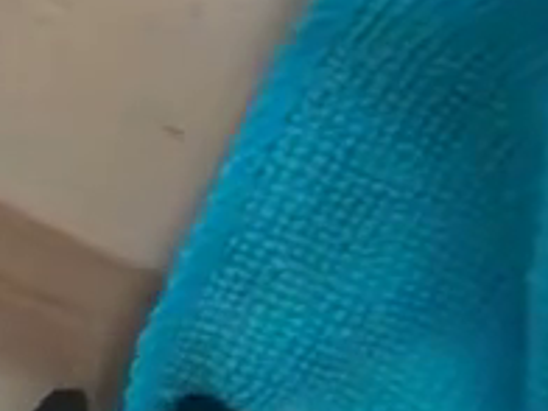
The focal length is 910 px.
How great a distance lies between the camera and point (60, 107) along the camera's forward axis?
91 mm

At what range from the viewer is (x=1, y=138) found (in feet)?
0.296

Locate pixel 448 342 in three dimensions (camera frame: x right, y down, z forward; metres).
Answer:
(0.019, 0.015, 0.106)

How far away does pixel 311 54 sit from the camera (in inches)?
3.68

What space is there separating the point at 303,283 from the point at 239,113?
0.065 feet

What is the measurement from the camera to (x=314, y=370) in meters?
0.105

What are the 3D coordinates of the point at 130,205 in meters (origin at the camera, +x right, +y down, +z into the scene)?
(-0.015, 0.000, 0.096)

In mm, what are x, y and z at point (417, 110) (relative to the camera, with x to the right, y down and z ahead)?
(14, -9, 97)

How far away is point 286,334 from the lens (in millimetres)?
103

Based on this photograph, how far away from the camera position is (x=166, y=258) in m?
0.099

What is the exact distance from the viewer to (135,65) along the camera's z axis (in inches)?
3.58

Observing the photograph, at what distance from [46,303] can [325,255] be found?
0.031m

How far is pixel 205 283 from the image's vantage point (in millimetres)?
99

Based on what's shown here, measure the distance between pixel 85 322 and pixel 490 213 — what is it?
4.4 cm

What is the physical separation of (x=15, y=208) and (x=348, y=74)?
0.036 m

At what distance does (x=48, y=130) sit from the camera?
3.59 inches
